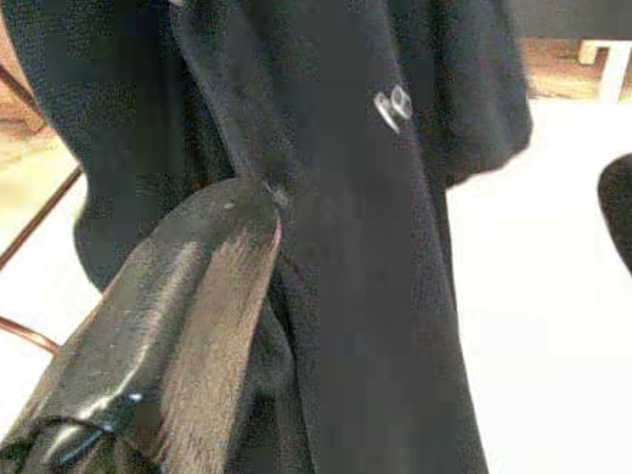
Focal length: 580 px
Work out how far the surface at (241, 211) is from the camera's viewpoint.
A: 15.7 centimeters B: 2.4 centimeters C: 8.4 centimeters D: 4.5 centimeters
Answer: C
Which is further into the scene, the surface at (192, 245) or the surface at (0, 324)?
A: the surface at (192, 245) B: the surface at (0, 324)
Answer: B
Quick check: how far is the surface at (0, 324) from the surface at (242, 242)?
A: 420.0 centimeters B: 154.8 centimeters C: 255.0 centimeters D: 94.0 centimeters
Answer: D
